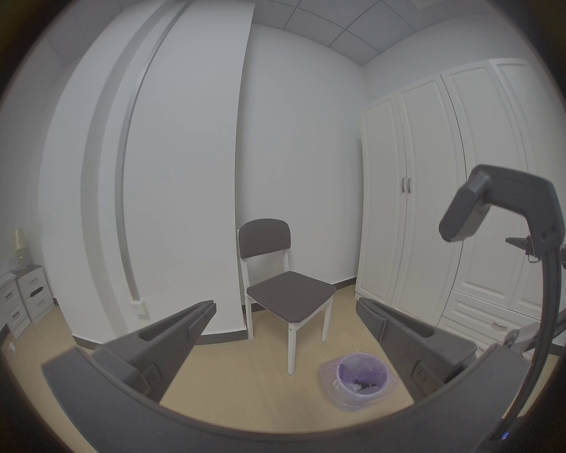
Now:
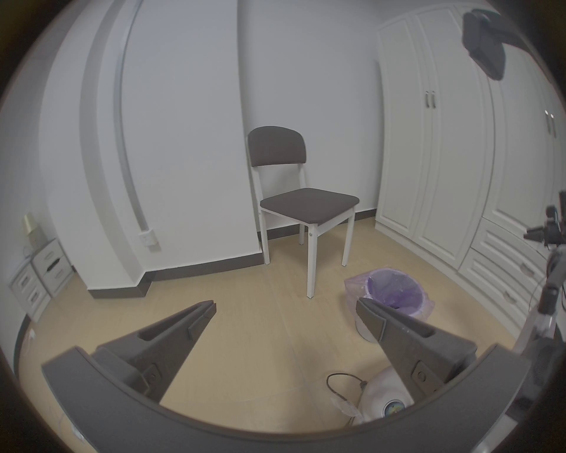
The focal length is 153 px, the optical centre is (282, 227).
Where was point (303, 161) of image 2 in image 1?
[288, 247]
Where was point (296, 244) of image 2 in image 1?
[279, 317]
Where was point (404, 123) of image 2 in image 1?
[381, 206]
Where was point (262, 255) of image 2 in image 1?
[246, 332]
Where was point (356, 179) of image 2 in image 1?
[336, 253]
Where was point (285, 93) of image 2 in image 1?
[275, 179]
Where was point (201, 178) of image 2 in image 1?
[194, 264]
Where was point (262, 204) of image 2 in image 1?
[248, 292]
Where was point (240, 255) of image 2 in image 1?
[225, 331]
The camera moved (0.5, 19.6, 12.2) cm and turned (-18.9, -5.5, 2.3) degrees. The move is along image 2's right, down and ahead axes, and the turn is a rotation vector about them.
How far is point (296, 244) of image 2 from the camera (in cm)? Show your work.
Same point in image 1: (279, 317)
Lens distortion: too large to triangulate
Depth ≈ 117.9 cm
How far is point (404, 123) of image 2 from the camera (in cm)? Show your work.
Same point in image 1: (381, 206)
Lens distortion: too large to triangulate
Depth ≈ 74.0 cm
